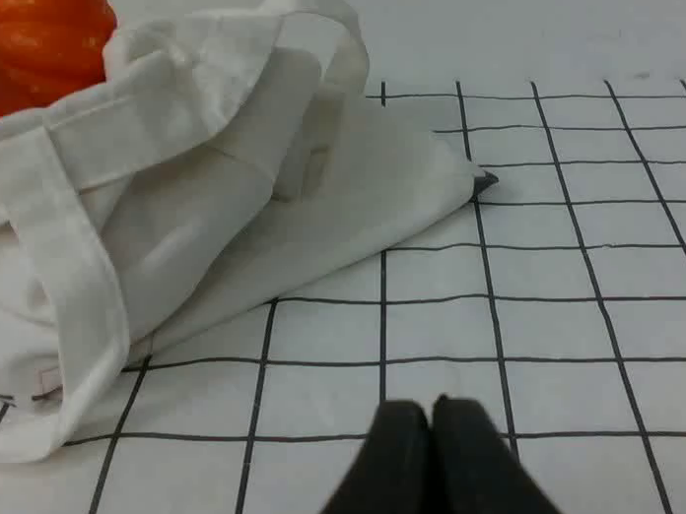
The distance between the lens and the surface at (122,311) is 0.318 m.
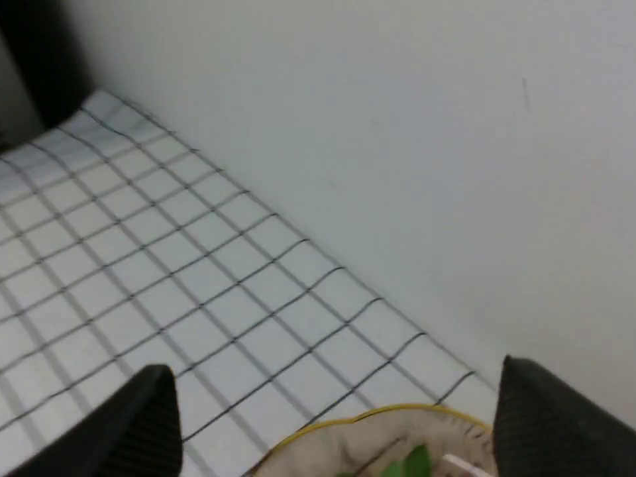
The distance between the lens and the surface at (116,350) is 0.466 m.
